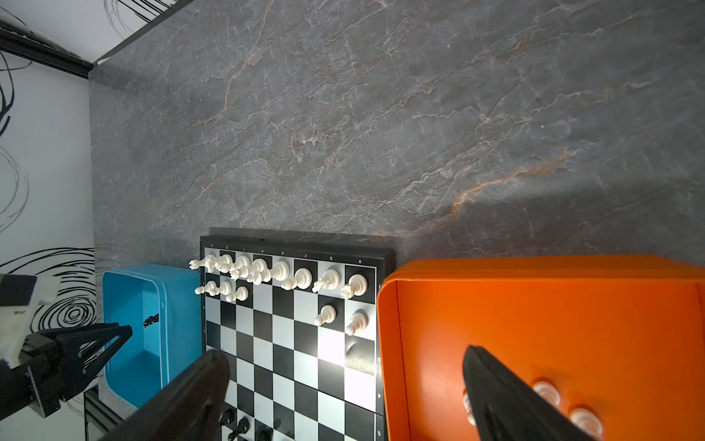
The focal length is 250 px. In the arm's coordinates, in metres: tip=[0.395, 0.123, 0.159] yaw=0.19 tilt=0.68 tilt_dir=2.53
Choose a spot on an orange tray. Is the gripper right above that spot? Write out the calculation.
Orange tray: pixel (593, 323)
Where the gripper would land: (420, 280)
Offset right in the picture ≈ 0.113 m
Offset up in the picture ≈ -0.016 m
Picture right, in the arm's axes = (cos(yaw), sin(yaw)) = (cos(0.19), sin(0.19)) = (0.982, 0.189)
Picture up, in the arm's axes = (-sin(yaw), cos(yaw)) = (-0.189, 0.982)
Move = offset right · picture right + offset up · picture up = 0.113 · (0.982, 0.189) + (-0.016) · (-0.189, 0.982) = (0.114, 0.006) m
Goal = tip + move = (0.395, 0.123) + (0.114, 0.006) = (0.509, 0.129) m
Distance to move = √(0.114² + 0.006²) = 0.114 m
Lined up (within 0.02 m)? 0.114 ≥ 0.02, so no
